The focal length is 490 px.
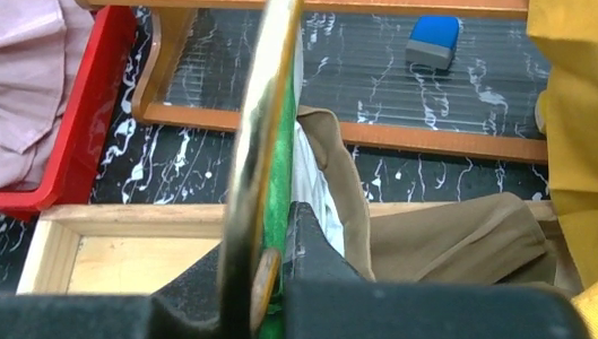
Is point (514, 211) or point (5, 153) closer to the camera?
point (514, 211)

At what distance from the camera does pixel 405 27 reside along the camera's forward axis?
0.52m

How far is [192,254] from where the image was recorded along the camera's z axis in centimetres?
46.0

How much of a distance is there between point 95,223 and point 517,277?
363 millimetres

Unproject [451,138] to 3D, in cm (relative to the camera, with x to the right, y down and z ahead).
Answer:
(13.9, -2.8, 44.2)

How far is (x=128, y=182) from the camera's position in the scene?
1.685 ft

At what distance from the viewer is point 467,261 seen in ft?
1.19

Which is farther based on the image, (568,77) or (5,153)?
(5,153)

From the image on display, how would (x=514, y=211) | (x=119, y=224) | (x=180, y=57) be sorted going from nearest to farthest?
(x=514, y=211)
(x=119, y=224)
(x=180, y=57)

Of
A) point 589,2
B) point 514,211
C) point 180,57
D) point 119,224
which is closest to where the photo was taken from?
point 589,2

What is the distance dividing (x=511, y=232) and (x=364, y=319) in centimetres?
36.4

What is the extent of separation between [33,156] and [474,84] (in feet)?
1.43

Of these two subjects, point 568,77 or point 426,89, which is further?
point 426,89

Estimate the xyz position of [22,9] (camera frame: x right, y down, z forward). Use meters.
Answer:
(-0.284, -0.164, 0.497)

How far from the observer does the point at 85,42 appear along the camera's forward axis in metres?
0.53

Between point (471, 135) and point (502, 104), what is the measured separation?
5.3cm

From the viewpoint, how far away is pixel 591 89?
28.5cm

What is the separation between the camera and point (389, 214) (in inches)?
15.24

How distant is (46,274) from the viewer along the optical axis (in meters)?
0.44

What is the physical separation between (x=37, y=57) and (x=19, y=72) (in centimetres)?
2.4

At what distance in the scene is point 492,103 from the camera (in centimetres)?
46.5

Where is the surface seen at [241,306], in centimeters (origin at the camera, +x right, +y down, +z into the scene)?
(-0.8, 1.8, 6.5)

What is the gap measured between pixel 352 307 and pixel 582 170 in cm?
35.7
